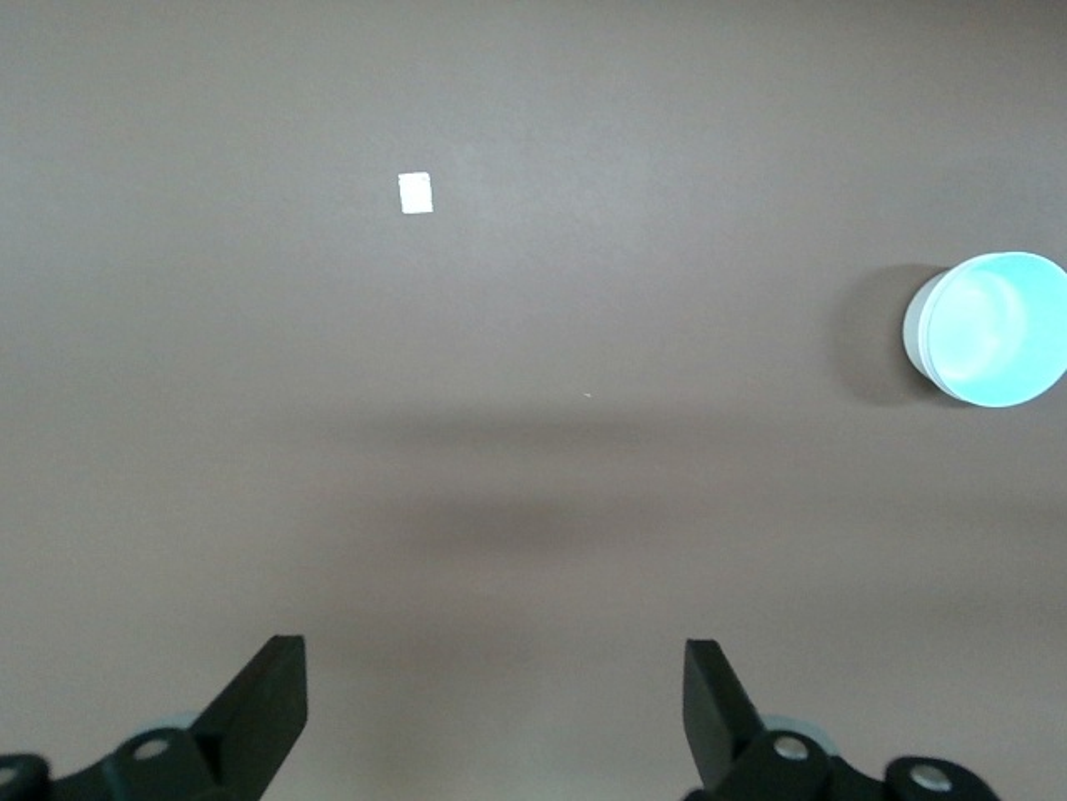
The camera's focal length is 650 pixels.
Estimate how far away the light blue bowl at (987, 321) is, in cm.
52.9
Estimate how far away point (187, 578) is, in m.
0.59
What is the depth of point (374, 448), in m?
0.57
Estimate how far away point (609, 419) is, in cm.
56.4
